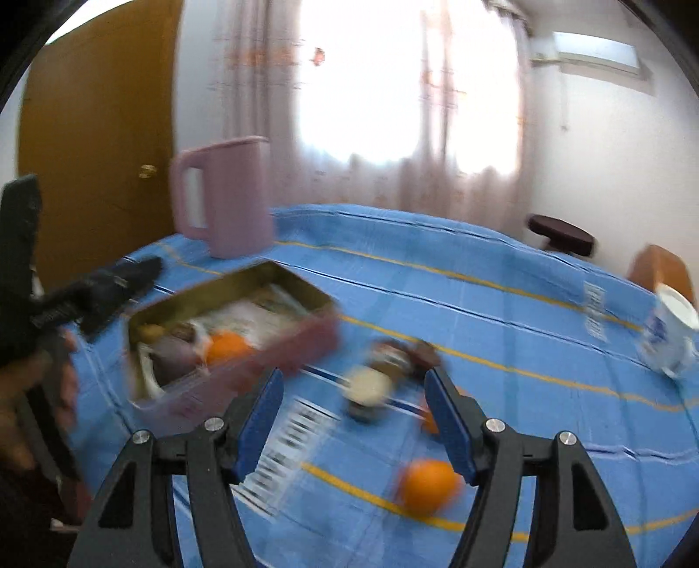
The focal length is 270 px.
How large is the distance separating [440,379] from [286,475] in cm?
12.5

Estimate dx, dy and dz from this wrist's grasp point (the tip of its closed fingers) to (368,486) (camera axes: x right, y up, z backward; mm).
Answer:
(9, -83, -14)

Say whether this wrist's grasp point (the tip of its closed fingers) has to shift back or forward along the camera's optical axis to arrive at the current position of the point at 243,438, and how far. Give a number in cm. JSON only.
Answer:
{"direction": "back", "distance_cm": 6.2}

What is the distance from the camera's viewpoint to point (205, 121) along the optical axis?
712 mm

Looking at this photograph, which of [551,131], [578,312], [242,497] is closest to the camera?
[242,497]

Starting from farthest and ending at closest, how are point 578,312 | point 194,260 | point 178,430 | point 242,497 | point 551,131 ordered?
point 551,131
point 194,260
point 578,312
point 178,430
point 242,497

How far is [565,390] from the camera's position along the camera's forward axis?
0.623 ft

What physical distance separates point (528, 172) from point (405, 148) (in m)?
1.377

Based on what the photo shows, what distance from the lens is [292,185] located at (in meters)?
1.026

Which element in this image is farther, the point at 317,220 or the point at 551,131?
the point at 551,131

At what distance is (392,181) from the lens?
1.279 meters

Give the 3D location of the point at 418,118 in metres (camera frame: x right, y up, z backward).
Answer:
(0.344, 0.954, -1.134)

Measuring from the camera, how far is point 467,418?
0.253 feet

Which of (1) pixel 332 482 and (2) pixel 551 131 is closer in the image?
(1) pixel 332 482

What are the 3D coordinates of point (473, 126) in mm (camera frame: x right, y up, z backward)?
(798, 1149, -1355)

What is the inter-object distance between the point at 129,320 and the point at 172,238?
32.3 cm

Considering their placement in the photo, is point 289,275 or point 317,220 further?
point 317,220

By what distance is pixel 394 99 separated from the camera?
1.053 meters

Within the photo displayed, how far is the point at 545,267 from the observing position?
32.3 cm

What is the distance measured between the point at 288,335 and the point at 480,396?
0.557 ft

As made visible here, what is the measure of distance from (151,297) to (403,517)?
0.427m

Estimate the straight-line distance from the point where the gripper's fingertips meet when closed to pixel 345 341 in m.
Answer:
0.137

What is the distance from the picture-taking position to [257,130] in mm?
835

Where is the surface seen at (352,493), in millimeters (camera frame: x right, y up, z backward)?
(0, -122, -139)

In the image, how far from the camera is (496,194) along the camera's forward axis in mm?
1737

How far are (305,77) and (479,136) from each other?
1.244 m

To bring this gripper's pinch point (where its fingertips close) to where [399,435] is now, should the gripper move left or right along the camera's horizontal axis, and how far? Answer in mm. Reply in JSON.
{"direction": "right", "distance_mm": 33}
